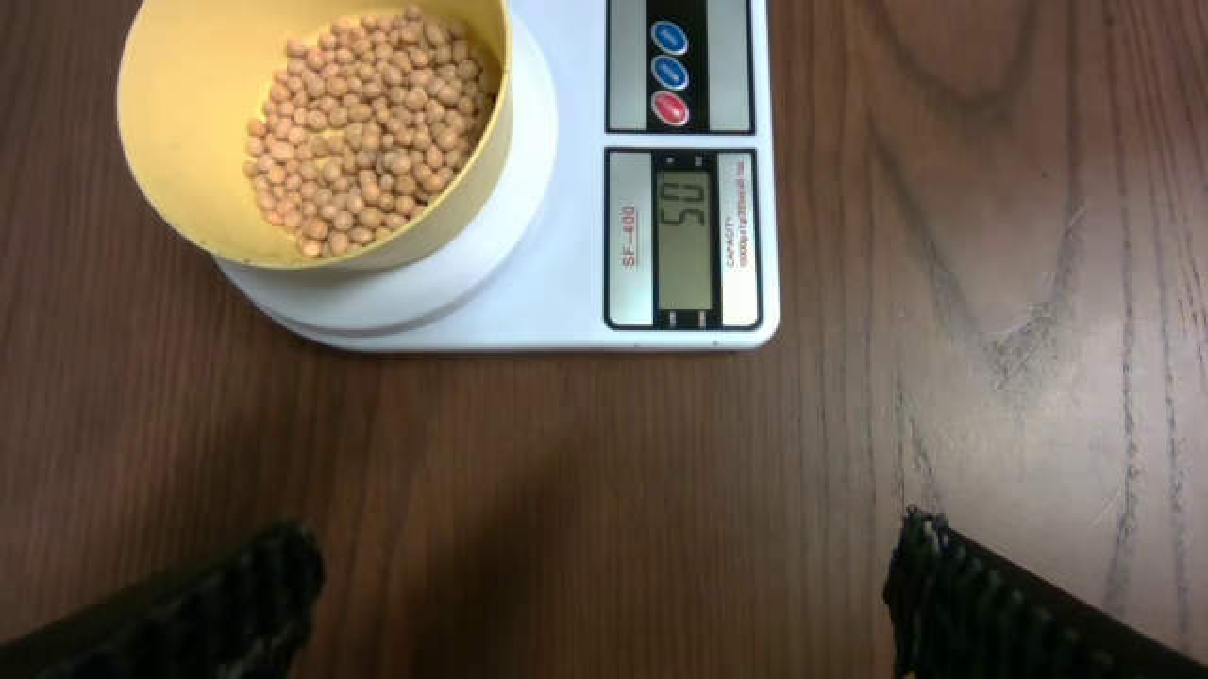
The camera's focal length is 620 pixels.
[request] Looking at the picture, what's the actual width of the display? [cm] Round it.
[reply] 2 centimetres
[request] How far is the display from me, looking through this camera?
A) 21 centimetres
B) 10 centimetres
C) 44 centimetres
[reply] A
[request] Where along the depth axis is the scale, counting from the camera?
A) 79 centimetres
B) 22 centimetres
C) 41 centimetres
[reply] B
